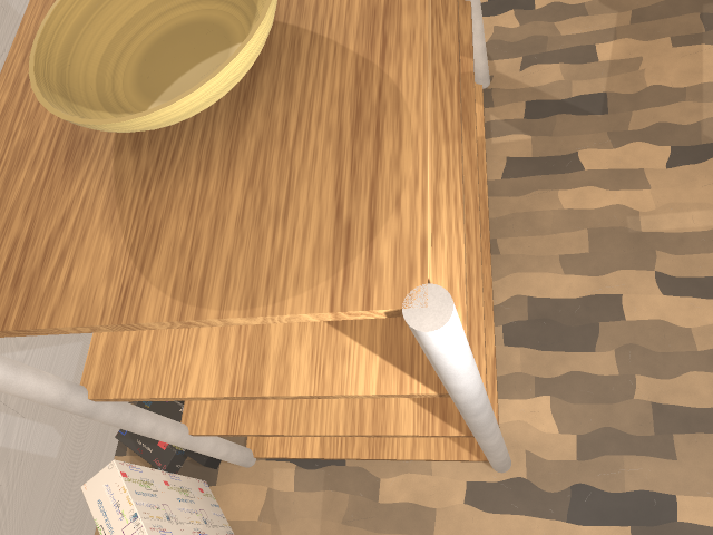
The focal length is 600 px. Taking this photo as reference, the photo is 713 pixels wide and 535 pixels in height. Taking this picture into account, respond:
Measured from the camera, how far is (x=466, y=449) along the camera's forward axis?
2.026 feet

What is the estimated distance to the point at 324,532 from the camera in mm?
631

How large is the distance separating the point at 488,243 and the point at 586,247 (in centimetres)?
11.0

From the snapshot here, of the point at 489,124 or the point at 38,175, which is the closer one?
the point at 38,175

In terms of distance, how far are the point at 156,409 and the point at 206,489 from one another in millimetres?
116

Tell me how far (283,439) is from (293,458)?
24 mm

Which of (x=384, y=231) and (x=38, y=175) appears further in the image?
(x=38, y=175)

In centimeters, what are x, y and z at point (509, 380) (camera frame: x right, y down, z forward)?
(16.6, 12.2, 64.4)

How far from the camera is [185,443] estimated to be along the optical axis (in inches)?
21.90

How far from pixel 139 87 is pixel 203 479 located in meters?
0.50

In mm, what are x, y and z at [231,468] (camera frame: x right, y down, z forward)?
(-145, 233, 690)

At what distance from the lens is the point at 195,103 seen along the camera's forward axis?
0.28m

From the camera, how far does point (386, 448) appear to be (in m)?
0.64

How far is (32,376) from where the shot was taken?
0.39m

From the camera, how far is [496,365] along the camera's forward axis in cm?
65.5

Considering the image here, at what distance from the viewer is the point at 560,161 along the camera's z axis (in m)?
0.74

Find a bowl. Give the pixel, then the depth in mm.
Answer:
(144, 58), 351 mm

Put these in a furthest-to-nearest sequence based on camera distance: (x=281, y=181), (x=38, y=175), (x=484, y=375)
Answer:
(x=484, y=375), (x=38, y=175), (x=281, y=181)
